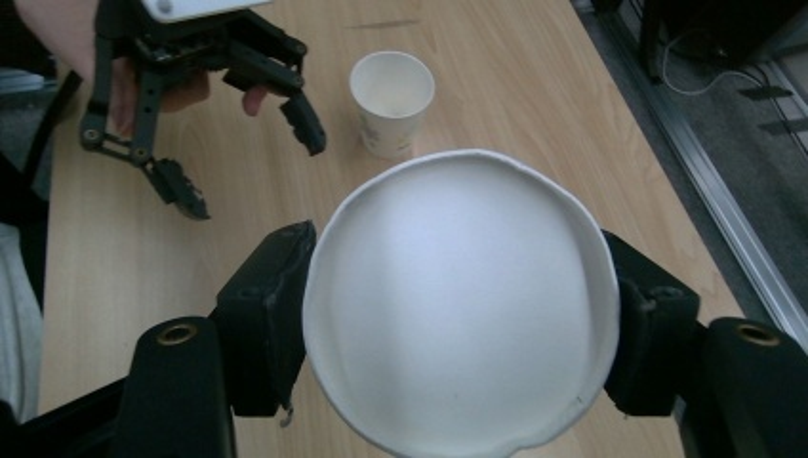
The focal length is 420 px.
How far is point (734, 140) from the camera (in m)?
1.277
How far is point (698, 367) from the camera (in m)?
0.068
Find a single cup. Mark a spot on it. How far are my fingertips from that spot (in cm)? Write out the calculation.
Where the fingertips would meet: at (435, 260), depth ≈ 11.2 cm
Single cup: at (391, 104), depth ≈ 40.4 cm
Ahead = object depth - fingertip depth = 40.4 - 11.2 = 29.2 cm
Right of the fingertips ≈ -1.9 cm
Down from the fingertips ≈ -13.1 cm
Total distance = sqrt(ahead^2 + right^2 + down^2) = sqrt(29.2^2 + (-1.9)^2 + (-13.1)^2) = 32.1 cm
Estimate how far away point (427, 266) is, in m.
0.077
